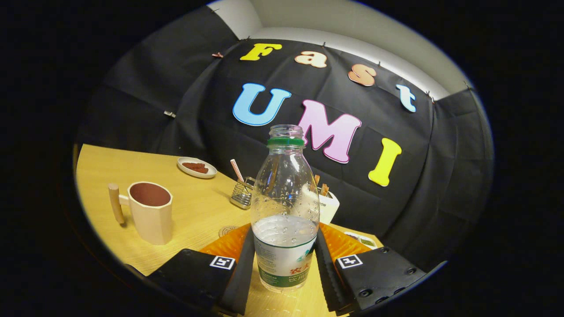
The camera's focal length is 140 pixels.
- depth of the wooden table seen at x=194, y=211 relative to the bottle seen at x=284, y=211, how much more
(in inches) Reply in plain English.
- Around 8 inches deeper.
- How far is the wooden table seen at x=194, y=211 away from the white container seen at x=328, y=204 (inches)? Reply in plain English.
- approx 14 inches
- Measure the bottle seen at x=284, y=211 to the white plate seen at x=197, y=167, straight line. (in inches) Reply in plain English.
- Best guess: 26 inches.
- Depth of the point at x=353, y=132 from the viewer (inches)? Reply in plain English.
- Depth: 28 inches.
- Would the white container seen at x=328, y=204 be farther from the viewpoint than the white plate seen at x=197, y=167? Answer yes or no.
- no
